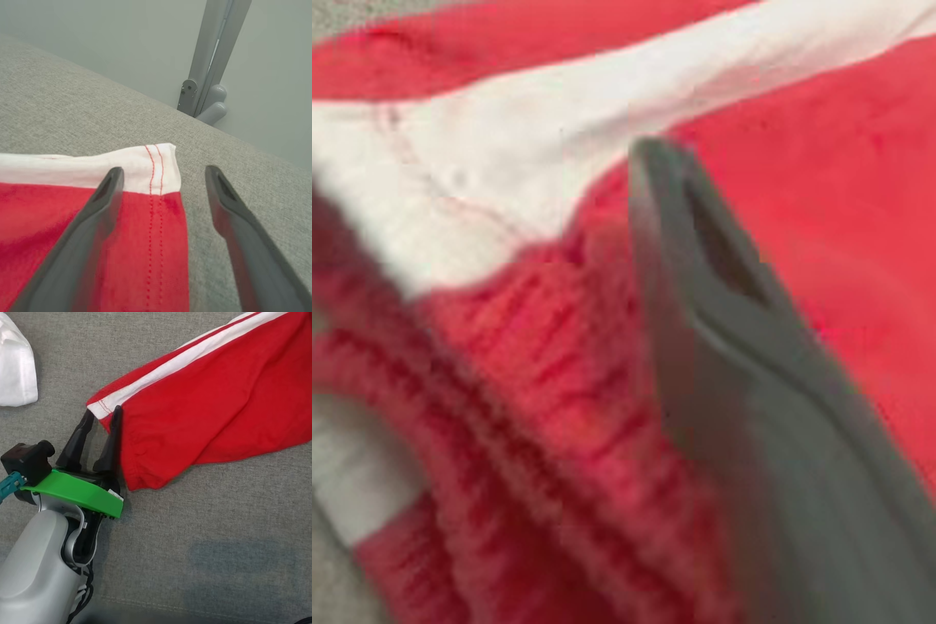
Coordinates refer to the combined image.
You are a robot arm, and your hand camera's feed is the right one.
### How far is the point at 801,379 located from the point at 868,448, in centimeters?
About 0.7 cm, straight-line.

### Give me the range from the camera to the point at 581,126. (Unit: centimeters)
Maybe 12.2 cm.

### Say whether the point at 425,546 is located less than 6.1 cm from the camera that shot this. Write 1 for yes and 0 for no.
0

